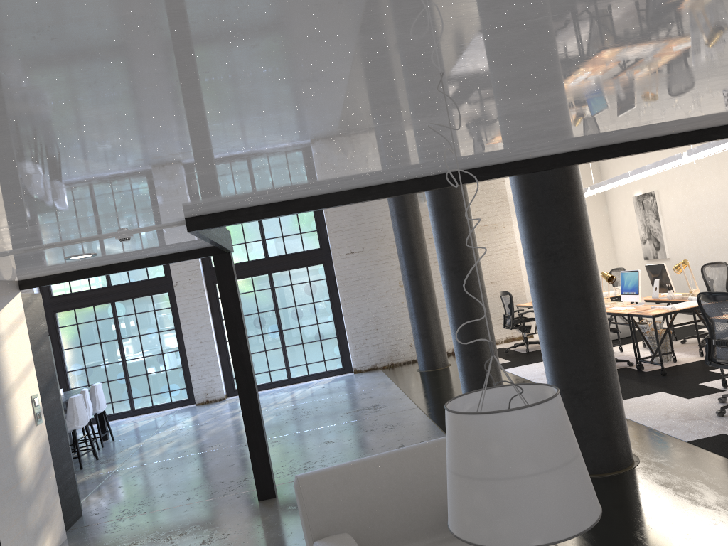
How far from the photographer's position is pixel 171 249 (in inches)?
208

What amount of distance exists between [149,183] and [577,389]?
346 centimetres

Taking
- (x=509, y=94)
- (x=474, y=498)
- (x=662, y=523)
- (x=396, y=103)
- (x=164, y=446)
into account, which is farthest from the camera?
(x=164, y=446)

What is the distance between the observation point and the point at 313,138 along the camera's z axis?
231cm

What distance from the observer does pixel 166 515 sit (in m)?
5.60

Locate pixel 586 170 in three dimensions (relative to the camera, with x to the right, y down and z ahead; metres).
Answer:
(4.44, -2.23, 12.60)

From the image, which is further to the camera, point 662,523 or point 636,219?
point 636,219

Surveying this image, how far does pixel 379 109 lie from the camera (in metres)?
2.09

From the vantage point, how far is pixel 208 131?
1973mm

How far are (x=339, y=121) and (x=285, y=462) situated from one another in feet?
17.0

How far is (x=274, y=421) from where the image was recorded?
29.4 feet

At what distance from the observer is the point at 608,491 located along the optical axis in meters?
4.33

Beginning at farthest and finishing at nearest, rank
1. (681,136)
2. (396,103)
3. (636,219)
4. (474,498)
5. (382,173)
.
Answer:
(636,219)
(681,136)
(382,173)
(396,103)
(474,498)

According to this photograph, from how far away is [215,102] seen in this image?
5.57 feet

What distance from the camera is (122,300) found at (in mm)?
11968

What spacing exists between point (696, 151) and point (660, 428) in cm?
338

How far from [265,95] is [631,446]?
4.60 metres

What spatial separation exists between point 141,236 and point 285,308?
8235 mm

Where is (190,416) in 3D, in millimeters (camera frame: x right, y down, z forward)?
(-2947, 2273, 10732)

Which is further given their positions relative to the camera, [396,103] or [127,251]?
[127,251]

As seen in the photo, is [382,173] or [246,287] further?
[246,287]

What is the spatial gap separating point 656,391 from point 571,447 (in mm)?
5658

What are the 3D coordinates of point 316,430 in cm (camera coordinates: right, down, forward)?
(-60, 185, 788)
